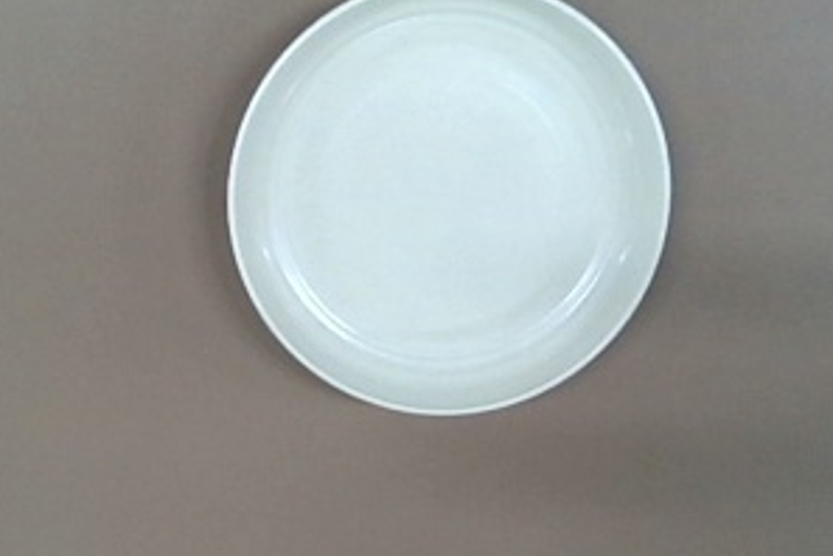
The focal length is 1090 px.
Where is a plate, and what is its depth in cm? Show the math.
Location: (447, 183)
Edge pixels: (228, 195), (668, 195)
Apparent size = 668 - 228 = 440 px
Real size ~ 19.7 cm
Distance from the camera = focal length * real size / apparent size = 1090 * 19.7 / 440 = 48.8 cm
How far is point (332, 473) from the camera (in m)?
0.544
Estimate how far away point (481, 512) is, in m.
0.551
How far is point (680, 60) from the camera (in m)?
0.491
